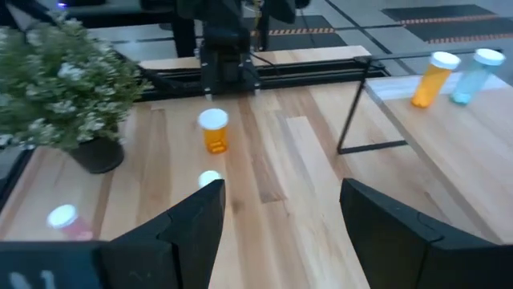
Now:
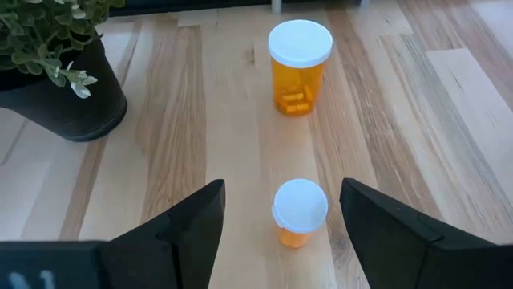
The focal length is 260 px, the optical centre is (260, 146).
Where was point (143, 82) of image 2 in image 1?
[133, 141]
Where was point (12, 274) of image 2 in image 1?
on the gripper
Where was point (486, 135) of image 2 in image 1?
[307, 156]
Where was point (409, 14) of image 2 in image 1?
[280, 99]
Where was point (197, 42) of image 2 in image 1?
[163, 118]
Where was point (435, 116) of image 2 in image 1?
[286, 149]
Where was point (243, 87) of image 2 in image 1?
[190, 141]
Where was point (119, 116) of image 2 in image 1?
[120, 159]
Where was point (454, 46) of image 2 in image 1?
[300, 115]
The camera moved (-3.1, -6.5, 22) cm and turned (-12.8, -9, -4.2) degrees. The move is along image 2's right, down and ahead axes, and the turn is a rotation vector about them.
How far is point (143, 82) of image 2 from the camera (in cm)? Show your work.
Match in image 1: (133, 141)
Lens distortion: small
Without the rotation = (133, 141) rotated by (12.8, 9, 4.2) degrees = (180, 76)
Disparity in x = 180 - 143 = 37 px
Pixels from centre = 180 - 260 = -80 px
Depth = (focal length × move right - pixels from centre × move ahead) / disparity = (260 × (-3.1) - (-80) × 22) / 37 = (-806 - (-1760)) / 37 = 954 / 37 = 25.8 cm
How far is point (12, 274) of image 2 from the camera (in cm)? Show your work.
Match in image 1: it moves with the camera, so can't triangulate
Depth ≈ 3.6 cm
